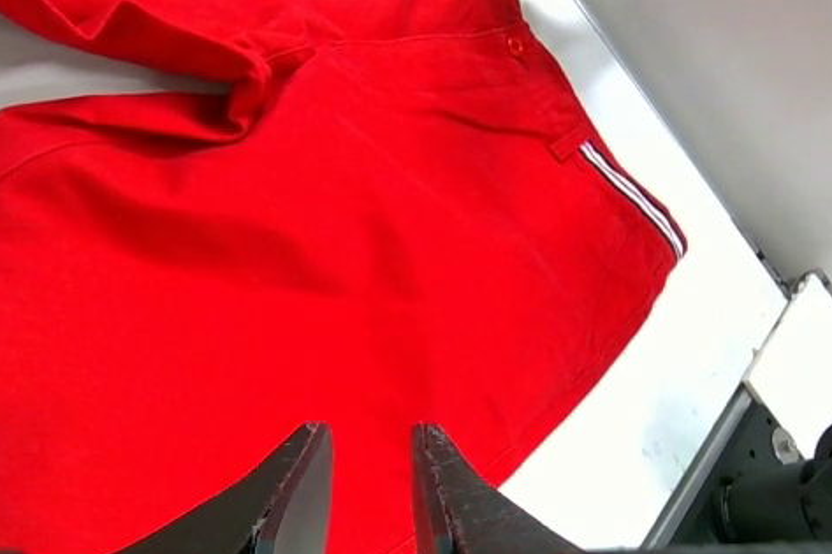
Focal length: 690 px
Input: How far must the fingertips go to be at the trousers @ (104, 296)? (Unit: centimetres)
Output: 18.6
